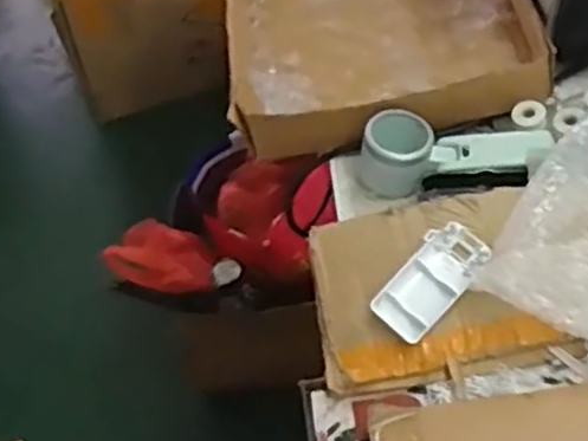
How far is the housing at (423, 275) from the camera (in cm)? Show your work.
Opposite edges: (471, 231), (390, 329)
Actual size ≈ 9.6 cm
Size in pixels = sqrt((471 - 390)^2 + (329 - 231)^2) = 127 px
Focal length ≈ 800 px
Distance = focal length * actual size / size in pixels = 800 * 9.6 / 127 = 60.5 cm
